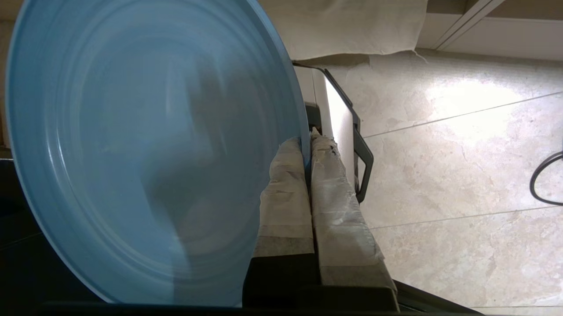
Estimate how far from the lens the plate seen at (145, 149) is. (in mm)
184 millimeters

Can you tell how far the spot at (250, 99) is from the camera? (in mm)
153 millimeters

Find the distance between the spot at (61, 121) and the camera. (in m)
0.176 meters

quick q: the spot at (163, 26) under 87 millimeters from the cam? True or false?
False

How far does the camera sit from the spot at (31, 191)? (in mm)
169 millimeters

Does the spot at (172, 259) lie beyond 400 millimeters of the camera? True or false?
False

